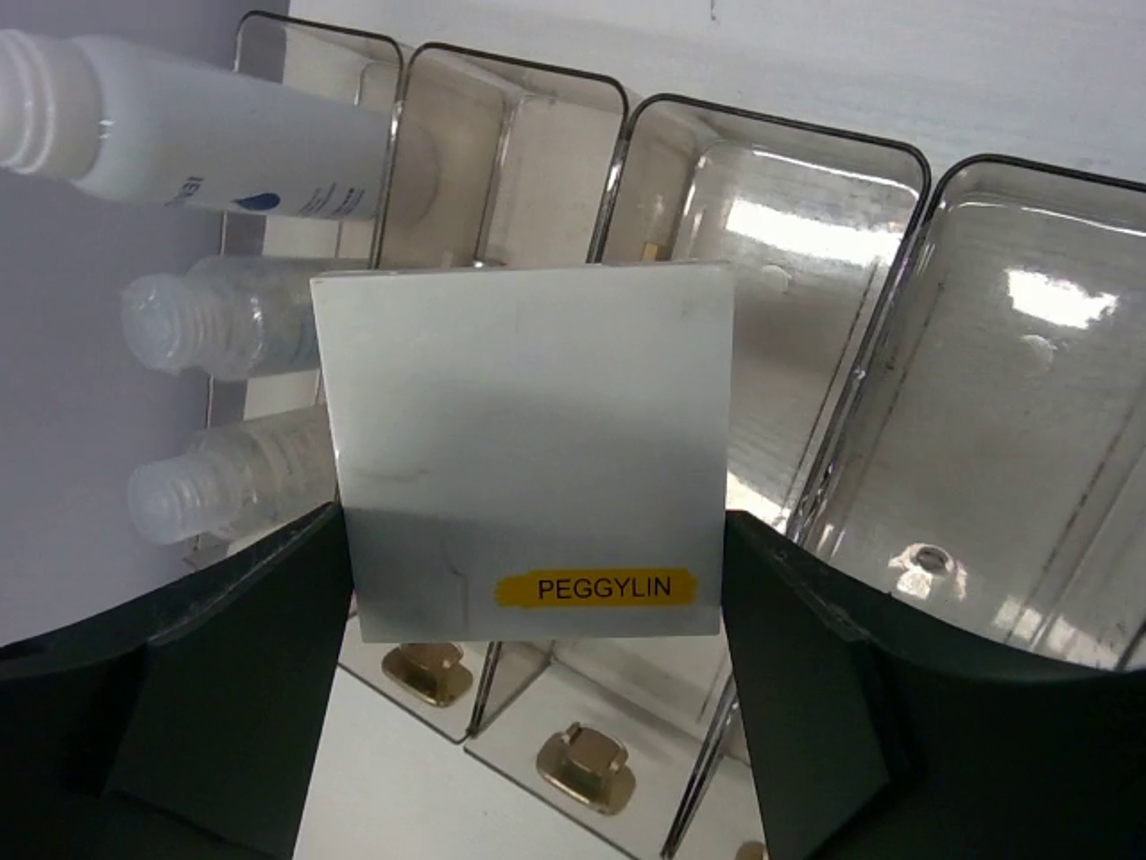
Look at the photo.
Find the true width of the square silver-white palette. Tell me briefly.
Maybe 7.0 centimetres.

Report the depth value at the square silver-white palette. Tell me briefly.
Roughly 12.5 centimetres from the viewpoint.

